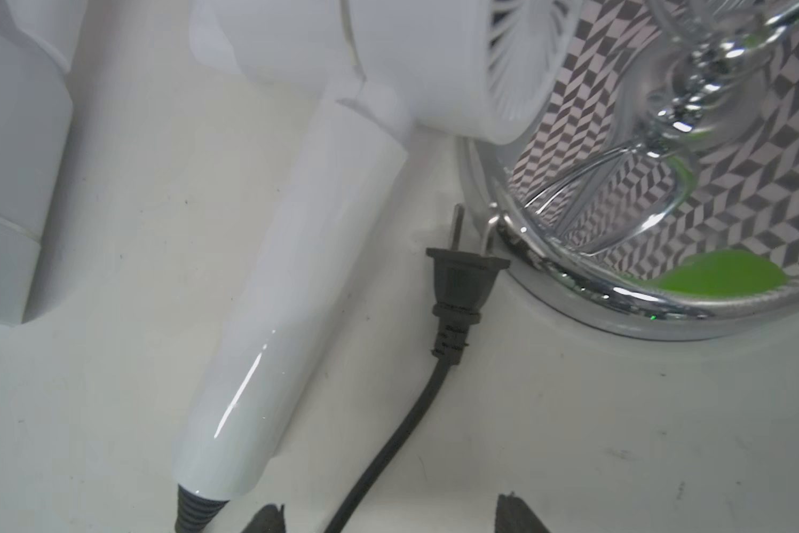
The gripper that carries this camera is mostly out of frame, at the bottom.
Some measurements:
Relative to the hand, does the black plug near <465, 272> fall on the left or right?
right
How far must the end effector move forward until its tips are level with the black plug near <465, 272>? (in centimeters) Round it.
5
